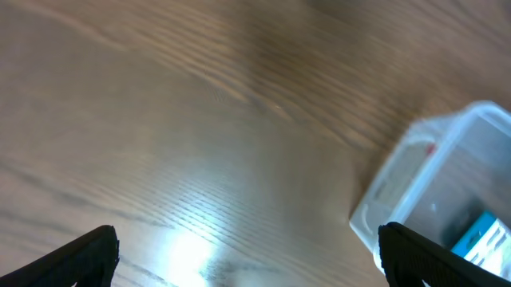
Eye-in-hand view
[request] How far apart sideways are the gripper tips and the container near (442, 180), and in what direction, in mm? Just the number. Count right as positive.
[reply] 244
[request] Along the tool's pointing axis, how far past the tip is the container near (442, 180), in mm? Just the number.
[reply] 212
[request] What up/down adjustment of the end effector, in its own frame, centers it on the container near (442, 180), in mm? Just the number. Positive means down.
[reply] 120
